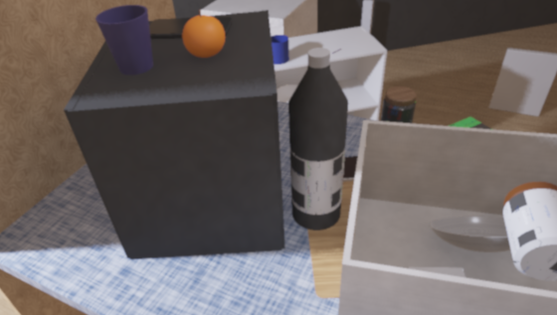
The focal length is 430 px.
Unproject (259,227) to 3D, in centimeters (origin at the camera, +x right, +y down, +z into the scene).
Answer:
(-3.2, 11.3, 69.0)

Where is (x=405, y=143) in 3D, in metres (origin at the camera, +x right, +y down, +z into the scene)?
(0.206, -0.022, 0.724)

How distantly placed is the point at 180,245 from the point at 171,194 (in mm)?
118

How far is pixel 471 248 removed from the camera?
2.117ft

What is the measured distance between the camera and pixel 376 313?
0.537m

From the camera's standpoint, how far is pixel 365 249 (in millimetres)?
719

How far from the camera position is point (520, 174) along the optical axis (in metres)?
0.713

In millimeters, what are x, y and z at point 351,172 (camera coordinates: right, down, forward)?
(144, 31, 869)

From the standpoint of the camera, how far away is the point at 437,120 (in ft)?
8.728

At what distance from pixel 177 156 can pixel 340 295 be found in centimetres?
28.4

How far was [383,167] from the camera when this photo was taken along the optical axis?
76.3cm

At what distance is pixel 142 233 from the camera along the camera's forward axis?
684 mm

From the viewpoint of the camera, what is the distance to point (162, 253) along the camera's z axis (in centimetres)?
71.9

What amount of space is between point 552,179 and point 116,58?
68.4 cm

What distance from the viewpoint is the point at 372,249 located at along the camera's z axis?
28.30 inches
